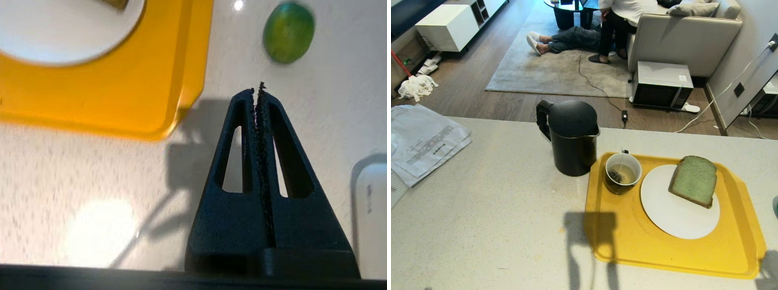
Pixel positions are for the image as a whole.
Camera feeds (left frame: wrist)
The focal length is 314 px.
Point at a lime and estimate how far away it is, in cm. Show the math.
Location: (288, 32)
Edge pixels: (274, 62), (303, 4)
Apparent span = sqrt((303 - 274)^2 + (62 - 4)^2) = 65 px
Real span: about 7.7 cm
Distance from the camera = focal length * real span / apparent span = 314 * 7.7 / 65 = 37.2 cm
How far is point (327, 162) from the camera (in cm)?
40.2
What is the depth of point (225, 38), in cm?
40.9
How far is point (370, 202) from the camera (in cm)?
39.4
